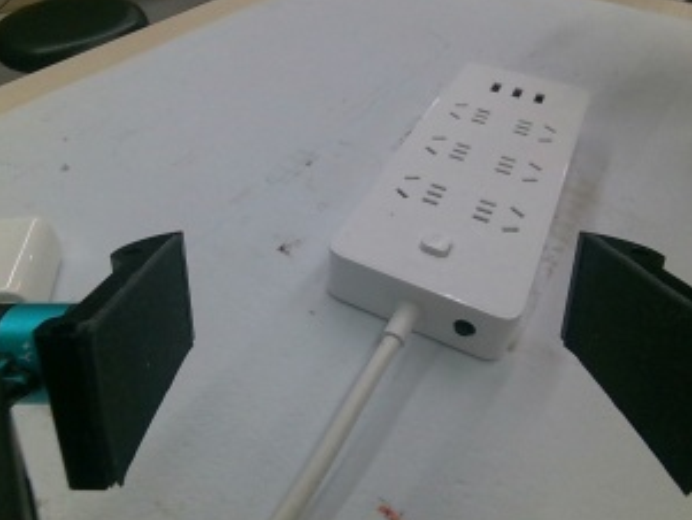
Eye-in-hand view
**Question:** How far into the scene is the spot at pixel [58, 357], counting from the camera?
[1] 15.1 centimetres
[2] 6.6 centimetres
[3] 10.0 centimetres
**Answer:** 2

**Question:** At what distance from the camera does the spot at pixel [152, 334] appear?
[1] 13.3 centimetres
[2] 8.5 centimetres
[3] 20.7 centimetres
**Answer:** 2

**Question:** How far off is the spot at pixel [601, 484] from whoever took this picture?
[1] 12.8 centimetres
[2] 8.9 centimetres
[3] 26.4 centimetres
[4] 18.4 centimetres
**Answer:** 4

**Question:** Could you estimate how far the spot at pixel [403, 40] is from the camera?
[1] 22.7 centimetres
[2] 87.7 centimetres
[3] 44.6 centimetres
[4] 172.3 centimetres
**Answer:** 3

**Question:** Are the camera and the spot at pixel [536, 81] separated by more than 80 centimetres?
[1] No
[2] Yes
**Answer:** 1

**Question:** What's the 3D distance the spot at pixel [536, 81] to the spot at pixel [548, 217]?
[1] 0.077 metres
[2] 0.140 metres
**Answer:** 2

